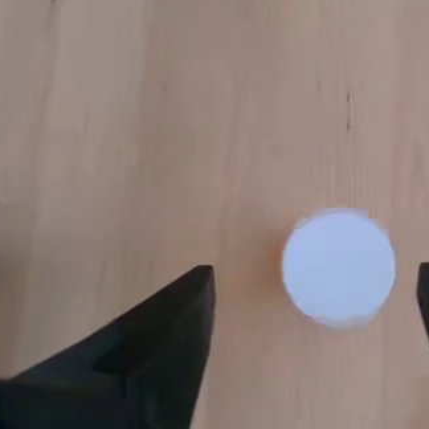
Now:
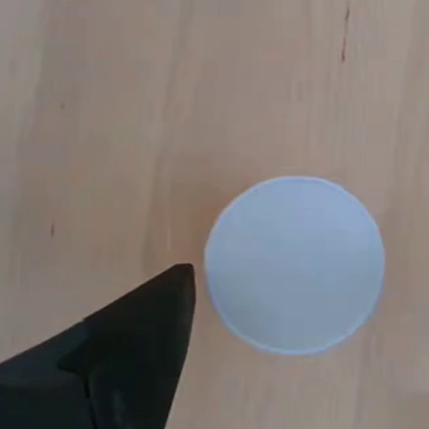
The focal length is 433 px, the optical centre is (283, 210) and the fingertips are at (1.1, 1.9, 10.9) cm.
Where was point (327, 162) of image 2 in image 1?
[344, 199]
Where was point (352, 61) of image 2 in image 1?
[355, 129]
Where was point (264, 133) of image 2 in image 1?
[297, 182]
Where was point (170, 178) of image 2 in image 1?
[233, 219]
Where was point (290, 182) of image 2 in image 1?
[334, 212]
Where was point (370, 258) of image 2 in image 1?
[384, 264]
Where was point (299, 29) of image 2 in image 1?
[316, 109]
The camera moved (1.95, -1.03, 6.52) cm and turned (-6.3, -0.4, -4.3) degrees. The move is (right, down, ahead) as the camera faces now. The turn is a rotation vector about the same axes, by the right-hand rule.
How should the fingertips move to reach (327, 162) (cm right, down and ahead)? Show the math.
In image 1: (344, 199)
Lens distortion: small
Corrected for the turn = (344, 199) rotated by (6.3, 0.4, 4.3) degrees = (350, 156)
Shift in x = 350 − 327 = 23 px
Pixels from centre = 350 − 283 = 67 px
Depth = (focal length × move right − pixels from centre × move ahead) ÷ shift = (433 × 1.95 − 67 × 6.52) ÷ 23 = (844.35 − 436.84) ÷ 23 = 407.51 ÷ 23 = 17.7 cm
Right of the camera = (x − centre x) × depth ÷ focal length = (327 − 283) × 17.7 ÷ 433 = 1.8 cm
Down from the camera = (y − centre y) × depth ÷ focal length = (162 − 210) × 17.7 ÷ 433 = -2.0 cm
Offset = (right, down, depth) − fingertips = (1.8, -2.0, 17.7) − (1.1, 1.9, 10.9) = (0.7, -3.9, 6.8) cm
If I closed now, would that point be between the fingertips? no
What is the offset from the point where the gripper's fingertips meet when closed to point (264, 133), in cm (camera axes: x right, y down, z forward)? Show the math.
In image 1: (297, 182)
Lens distortion: small
Corrected for the turn = (297, 182) rotated by (6.3, 0.4, 4.3) degrees = (304, 135)
Shift in x = 304 − 264 = 40 px
Pixels from centre = 304 − 283 = 21 px
Depth = (focal length × move right − pixels from centre × move ahead) ÷ shift = (433 × 1.95 − 21 × 6.52) ÷ 40 = (844.35 − 136.92) ÷ 40 = 707.43 ÷ 40 = 17.7 cm
Right of the camera = (x − centre x) × depth ÷ focal length = (264 − 283) × 17.7 ÷ 433 = -0.8 cm
Down from the camera = (y − centre y) × depth ÷ focal length = (133 − 210) × 17.7 ÷ 433 = -3.1 cm
Offset = (right, down, depth) − fingertips = (-0.8, -3.1, 17.7) − (1.1, 1.9, 10.9) = (-1.9, -5.0, 6.8) cm
If I closed now, would that point be between the fingertips? no
